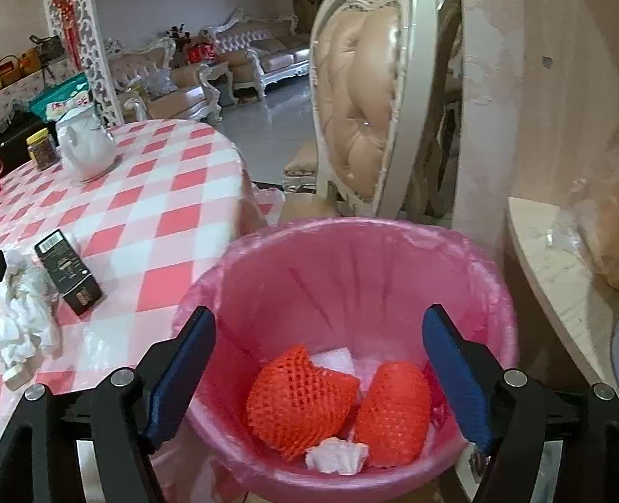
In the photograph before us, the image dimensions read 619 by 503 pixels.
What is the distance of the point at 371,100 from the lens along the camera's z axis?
1.481 feet

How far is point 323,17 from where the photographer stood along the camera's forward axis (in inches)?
26.07

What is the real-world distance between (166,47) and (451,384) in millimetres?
4004

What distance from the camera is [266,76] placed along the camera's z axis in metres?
3.732

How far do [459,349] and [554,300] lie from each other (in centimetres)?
15.6

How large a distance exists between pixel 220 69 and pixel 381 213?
3692 mm

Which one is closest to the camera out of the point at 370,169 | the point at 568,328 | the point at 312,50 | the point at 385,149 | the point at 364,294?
the point at 568,328

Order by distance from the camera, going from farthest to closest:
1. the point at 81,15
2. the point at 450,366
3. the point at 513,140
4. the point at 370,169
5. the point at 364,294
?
the point at 81,15
the point at 370,169
the point at 364,294
the point at 513,140
the point at 450,366

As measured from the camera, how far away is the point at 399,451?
10.72 inches

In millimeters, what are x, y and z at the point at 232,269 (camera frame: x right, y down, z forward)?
(-65, 15, 275)

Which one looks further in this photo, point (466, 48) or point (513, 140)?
point (513, 140)

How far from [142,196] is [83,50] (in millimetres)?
2629

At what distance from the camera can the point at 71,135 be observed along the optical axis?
1.562 ft

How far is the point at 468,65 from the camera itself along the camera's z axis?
0.247 m

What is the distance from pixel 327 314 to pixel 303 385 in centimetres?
9.6

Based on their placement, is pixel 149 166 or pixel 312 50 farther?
pixel 312 50

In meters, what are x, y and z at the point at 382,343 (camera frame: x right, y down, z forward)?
(0.087, 0.112, 0.381)

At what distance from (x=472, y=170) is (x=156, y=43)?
12.857 ft

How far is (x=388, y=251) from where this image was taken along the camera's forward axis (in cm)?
31.1

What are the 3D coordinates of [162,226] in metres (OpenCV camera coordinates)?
(-0.180, -0.028, 0.376)

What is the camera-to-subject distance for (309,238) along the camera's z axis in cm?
31.2

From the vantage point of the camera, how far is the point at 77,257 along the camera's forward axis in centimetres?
27.1

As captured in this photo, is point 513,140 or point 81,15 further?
point 81,15
